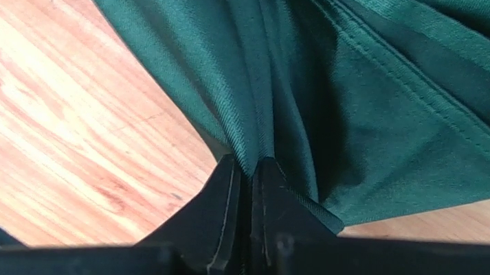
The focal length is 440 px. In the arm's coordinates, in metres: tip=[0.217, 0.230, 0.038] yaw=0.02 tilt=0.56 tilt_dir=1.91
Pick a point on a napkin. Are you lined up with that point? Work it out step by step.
Napkin: pixel (431, 23)
Going straight down, the gripper lands at: (256, 135)
Gap right in the image ≈ 0.058 m
Gap up in the image ≈ 0.046 m
Image right, in the arm's axes = (cos(yaw), sin(yaw)) = (cos(0.02), sin(0.02)) = (1.000, 0.020)
Image up, in the arm's axes = (-sin(yaw), cos(yaw)) = (-0.020, 1.000)
Move = gap right × image right + gap up × image up = 0.058 × (1.000, 0.020) + 0.046 × (-0.020, 1.000) = (0.057, 0.047) m
Target = tip + move = (0.217, 0.230) + (0.057, 0.047) = (0.274, 0.277) m
Distance to move = √(0.057² + 0.047²) = 0.074 m
Lined up (within 0.02 m)? 0.074 ≥ 0.02, so no
